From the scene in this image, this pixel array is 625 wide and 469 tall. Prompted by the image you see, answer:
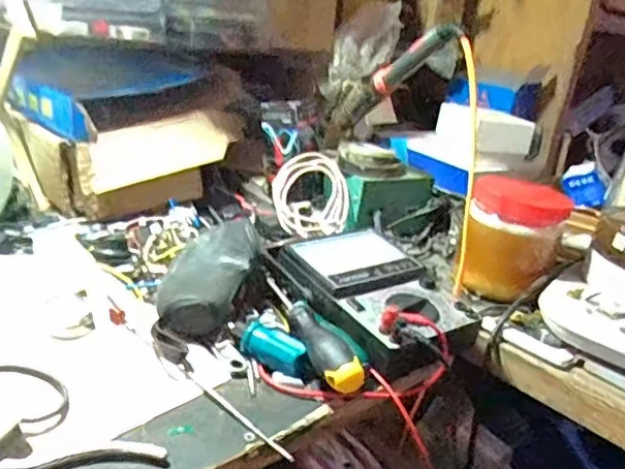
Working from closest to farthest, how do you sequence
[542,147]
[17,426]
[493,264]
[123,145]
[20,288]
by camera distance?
[17,426]
[20,288]
[493,264]
[123,145]
[542,147]

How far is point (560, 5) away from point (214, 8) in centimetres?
61.8

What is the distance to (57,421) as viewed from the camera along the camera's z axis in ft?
1.311

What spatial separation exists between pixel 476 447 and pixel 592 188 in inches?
13.65

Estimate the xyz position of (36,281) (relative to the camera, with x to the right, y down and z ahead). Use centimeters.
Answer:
(-23.2, 4.0, 51.0)

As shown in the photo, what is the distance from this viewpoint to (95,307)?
49.4 centimetres

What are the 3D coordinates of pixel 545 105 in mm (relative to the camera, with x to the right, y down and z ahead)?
(389, -214, 1005)

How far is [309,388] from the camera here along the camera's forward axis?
455mm

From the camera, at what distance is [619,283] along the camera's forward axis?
529 millimetres

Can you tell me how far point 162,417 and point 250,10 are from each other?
1.464ft

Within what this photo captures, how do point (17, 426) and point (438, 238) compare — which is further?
point (438, 238)

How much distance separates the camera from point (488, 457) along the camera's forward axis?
0.589 meters

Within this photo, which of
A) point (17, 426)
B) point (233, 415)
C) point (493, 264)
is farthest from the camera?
point (493, 264)

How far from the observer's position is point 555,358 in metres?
0.515

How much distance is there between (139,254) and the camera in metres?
0.590

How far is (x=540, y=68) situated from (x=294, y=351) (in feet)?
2.487

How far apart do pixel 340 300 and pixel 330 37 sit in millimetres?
408

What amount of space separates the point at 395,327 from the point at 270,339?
3.86 inches

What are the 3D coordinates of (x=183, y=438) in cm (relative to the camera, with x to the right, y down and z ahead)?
(-8.5, 13.5, 39.9)

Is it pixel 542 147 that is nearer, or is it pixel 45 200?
pixel 45 200

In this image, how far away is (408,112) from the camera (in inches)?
41.41

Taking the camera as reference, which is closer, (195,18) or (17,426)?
(17,426)

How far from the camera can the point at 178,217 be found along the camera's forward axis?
0.662 meters
